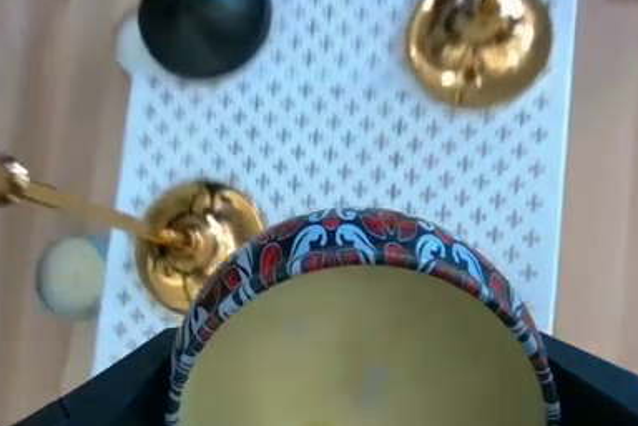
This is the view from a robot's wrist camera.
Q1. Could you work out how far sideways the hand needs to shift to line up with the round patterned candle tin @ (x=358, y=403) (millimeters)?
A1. left 2

